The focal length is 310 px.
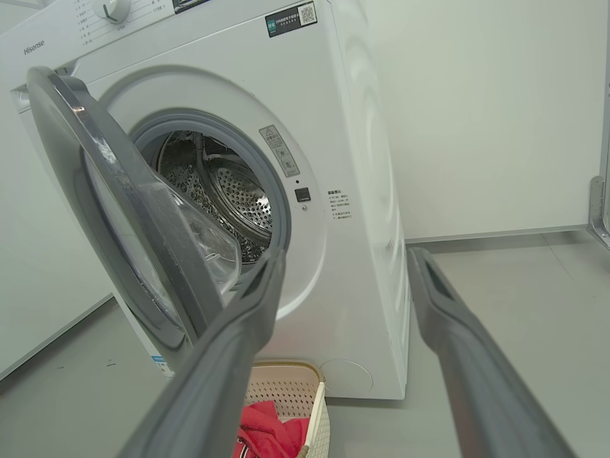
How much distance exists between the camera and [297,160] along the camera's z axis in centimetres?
48.4

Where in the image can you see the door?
(118,210)

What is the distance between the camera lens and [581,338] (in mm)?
610

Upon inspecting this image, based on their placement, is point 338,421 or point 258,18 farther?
point 338,421

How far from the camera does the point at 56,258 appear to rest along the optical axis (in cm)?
117.6

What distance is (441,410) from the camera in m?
0.564

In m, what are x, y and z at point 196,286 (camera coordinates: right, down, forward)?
(-0.098, 0.053, 0.289)

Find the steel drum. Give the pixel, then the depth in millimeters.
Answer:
(226, 191), 887 millimeters

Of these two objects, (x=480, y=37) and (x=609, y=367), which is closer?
(x=609, y=367)

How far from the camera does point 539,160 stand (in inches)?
33.63

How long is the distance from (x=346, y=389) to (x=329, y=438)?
0.337 feet

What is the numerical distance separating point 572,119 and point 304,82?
0.811 meters

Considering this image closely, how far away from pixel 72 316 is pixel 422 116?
4.549 ft

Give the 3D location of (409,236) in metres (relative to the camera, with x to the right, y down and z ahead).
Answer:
(0.367, 0.025, 1.077)

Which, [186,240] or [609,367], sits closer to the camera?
[186,240]

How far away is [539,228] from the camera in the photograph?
93.0 centimetres

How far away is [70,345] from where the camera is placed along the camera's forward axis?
1289mm

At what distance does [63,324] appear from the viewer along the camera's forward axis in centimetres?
114.5

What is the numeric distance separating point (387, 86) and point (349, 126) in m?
0.580
